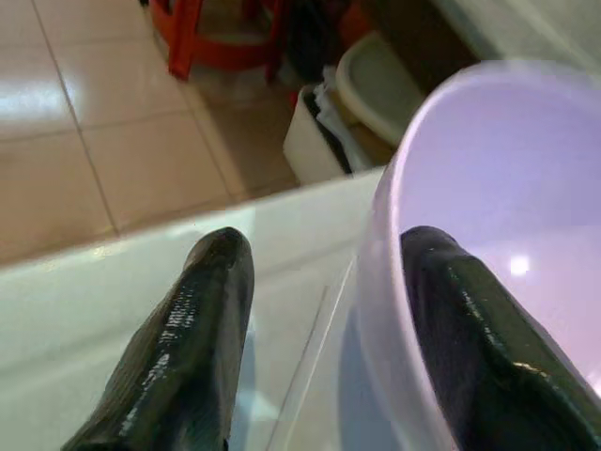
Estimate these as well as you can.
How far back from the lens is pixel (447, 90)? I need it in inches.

4 in

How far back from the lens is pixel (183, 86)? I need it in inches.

41 in

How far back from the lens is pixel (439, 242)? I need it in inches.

3 in

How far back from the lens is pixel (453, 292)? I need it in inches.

3 in

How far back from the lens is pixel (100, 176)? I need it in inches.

34 in

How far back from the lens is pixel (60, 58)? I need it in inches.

39 in

